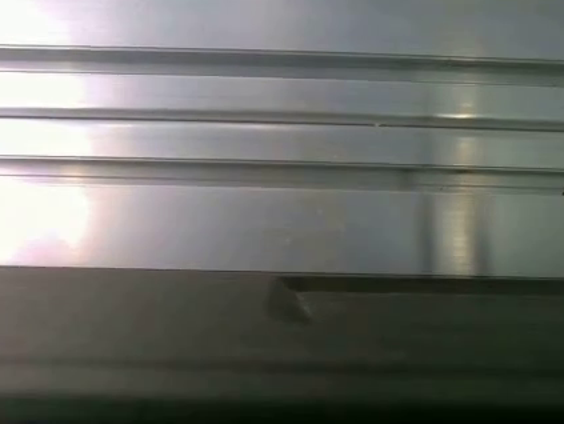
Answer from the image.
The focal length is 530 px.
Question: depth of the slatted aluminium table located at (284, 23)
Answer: 20 cm

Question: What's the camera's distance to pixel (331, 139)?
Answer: 20 cm

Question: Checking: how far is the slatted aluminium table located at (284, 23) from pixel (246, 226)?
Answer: 10 cm

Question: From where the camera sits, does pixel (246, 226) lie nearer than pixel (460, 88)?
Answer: no

